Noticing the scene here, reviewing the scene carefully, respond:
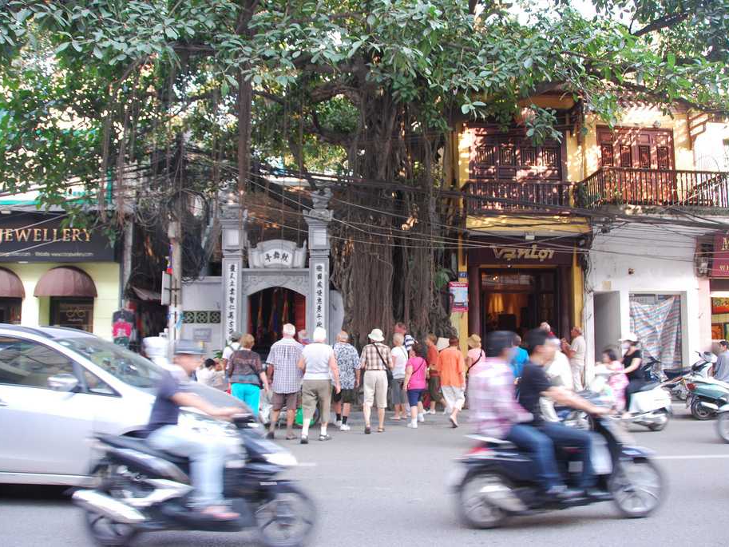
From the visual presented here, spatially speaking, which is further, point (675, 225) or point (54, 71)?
point (675, 225)

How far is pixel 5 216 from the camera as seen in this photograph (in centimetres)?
1778

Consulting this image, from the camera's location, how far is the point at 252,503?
4.90 m

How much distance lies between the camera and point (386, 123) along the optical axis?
565 inches

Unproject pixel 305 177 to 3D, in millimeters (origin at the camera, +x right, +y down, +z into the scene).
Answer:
(-1247, -2027, 14008)

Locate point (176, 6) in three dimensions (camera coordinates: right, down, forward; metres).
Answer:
(-2.87, -4.06, 10.13)

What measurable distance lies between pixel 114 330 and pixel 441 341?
8.03 metres

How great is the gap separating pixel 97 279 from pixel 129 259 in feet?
3.56

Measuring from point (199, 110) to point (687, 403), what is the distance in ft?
41.2

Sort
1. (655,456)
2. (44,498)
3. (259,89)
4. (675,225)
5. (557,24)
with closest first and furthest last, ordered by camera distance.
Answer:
(44,498) → (655,456) → (557,24) → (259,89) → (675,225)

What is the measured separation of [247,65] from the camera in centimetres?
1083

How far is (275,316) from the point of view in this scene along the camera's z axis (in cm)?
1922

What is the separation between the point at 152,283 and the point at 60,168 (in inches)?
247

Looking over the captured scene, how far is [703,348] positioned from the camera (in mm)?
17303

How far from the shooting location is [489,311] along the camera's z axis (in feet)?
60.3

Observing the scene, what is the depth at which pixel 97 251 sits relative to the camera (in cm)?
1785

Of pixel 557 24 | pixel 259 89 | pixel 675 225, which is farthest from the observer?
pixel 675 225

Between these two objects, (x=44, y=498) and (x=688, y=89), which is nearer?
(x=44, y=498)

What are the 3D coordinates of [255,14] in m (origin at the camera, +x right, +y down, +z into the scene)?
(-1.79, -4.24, 10.87)

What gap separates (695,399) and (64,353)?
11591 millimetres

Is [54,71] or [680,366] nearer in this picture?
[54,71]

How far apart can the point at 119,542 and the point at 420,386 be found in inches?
320

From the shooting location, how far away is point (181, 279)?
1675 centimetres
